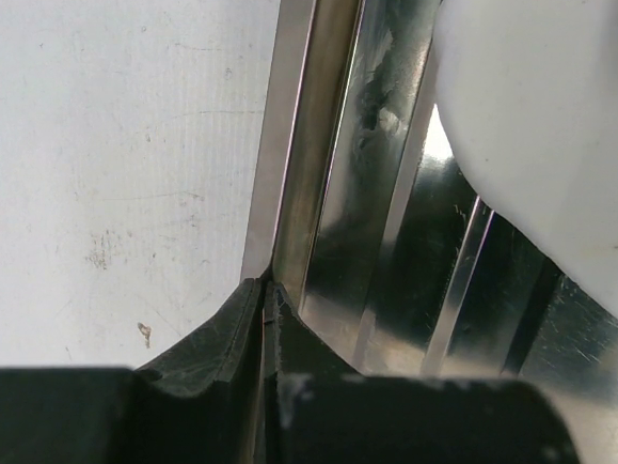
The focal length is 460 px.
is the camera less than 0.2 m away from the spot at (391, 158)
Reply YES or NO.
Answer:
YES
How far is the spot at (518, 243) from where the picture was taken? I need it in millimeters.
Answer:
about 127 mm
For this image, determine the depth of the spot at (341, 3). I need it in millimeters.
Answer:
about 128 mm
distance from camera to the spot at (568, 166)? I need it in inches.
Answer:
about 4.4 in
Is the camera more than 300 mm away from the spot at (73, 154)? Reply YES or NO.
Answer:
NO
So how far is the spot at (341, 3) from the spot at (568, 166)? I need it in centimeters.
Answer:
about 7.2 cm
